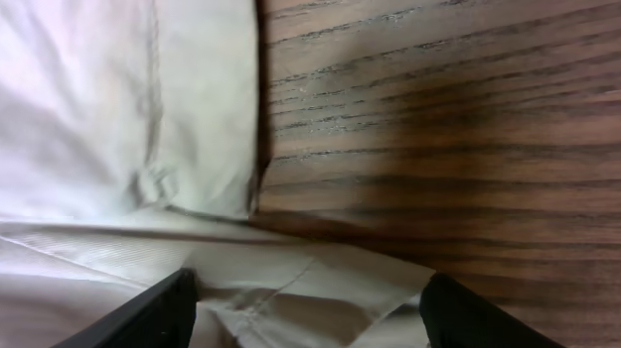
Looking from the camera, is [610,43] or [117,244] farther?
[117,244]

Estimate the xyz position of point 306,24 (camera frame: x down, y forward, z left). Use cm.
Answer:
(-4.0, 8.5, 0.1)

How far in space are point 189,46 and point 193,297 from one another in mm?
74

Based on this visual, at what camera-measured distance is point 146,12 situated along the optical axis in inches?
3.58

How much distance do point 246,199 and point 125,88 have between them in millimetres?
51

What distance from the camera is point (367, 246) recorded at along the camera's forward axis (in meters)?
0.099

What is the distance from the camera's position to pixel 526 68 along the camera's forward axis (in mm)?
78

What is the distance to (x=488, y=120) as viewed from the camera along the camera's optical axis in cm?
8.3

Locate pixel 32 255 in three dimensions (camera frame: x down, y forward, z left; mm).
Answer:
(32, 123, 108)

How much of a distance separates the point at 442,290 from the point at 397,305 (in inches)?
0.82

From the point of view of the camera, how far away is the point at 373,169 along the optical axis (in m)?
0.092

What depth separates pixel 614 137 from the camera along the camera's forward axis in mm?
78

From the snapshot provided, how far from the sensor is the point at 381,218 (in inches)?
3.76

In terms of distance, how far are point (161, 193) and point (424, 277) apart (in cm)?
8.7

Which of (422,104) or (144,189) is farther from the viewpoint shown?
(144,189)

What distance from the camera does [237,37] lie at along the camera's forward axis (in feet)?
0.290

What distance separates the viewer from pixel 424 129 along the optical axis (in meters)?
0.086

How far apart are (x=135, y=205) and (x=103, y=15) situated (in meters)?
0.060

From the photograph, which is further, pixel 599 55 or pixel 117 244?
pixel 117 244

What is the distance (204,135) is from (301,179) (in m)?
0.033

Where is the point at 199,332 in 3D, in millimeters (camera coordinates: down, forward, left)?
(58, 118, 41)
